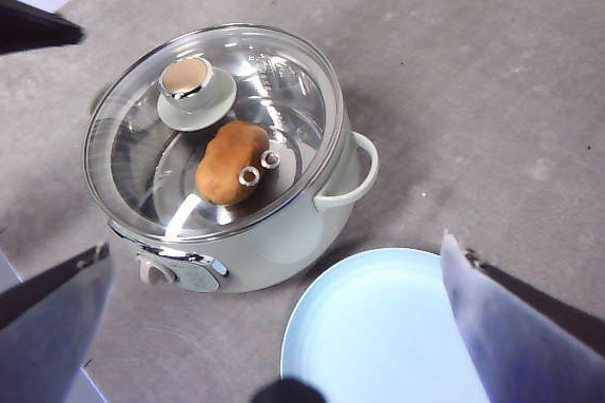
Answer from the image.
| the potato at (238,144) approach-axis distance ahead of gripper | 0.307 m. |
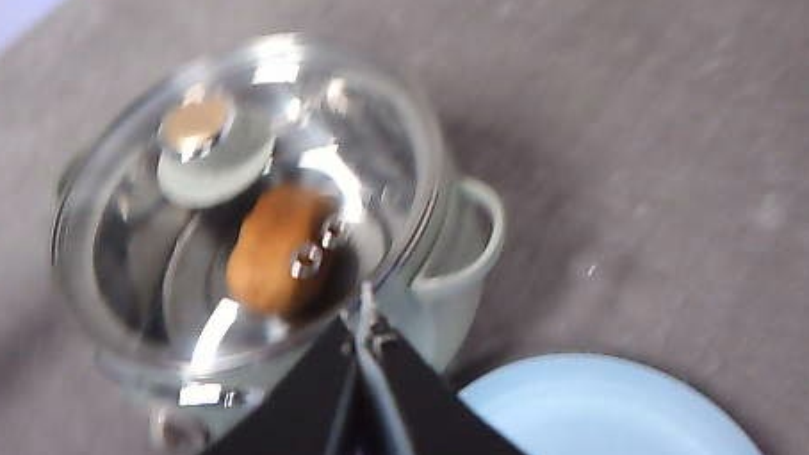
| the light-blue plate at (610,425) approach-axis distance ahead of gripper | 0.253 m. |
